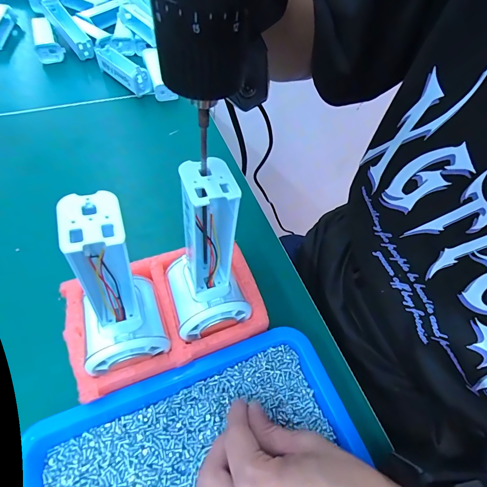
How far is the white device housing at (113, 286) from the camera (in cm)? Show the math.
Endpoints: (74, 193), (127, 361)
Real size ≈ 10.2 cm
Apparent size = √((127 - 74)² + (361 - 193)²) = 176 px
Focal length ≈ 320 px
Distance = focal length · real size / apparent size = 320 · 10.2 / 176 = 18.5 cm
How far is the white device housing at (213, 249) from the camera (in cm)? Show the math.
Endpoints: (188, 160), (203, 335)
Real size ≈ 11.8 cm
Apparent size = √((203 - 188)² + (335 - 160)²) = 176 px
Distance = focal length · real size / apparent size = 320 · 11.8 / 176 = 21.5 cm
